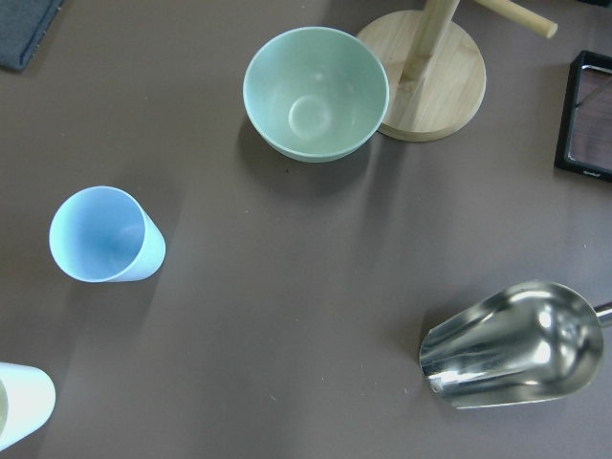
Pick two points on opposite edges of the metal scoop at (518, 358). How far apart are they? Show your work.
True size ≈ 9.8 cm
Endpoints: (510, 287), (523, 402)
Size in pixels = √((523 - 510)² + (402 - 287)²) = 116 px
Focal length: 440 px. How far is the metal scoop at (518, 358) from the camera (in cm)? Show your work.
Distance = focal length × true size / size in pixels = 440 × 9.8 / 116 = 37.2 cm
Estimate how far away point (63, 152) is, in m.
0.452
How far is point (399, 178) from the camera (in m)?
0.447
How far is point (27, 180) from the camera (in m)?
0.444
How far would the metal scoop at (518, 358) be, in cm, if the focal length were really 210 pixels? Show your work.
Distance = focal length × true size / size in pixels = 210 × 9.8 / 116 = 17.7 cm
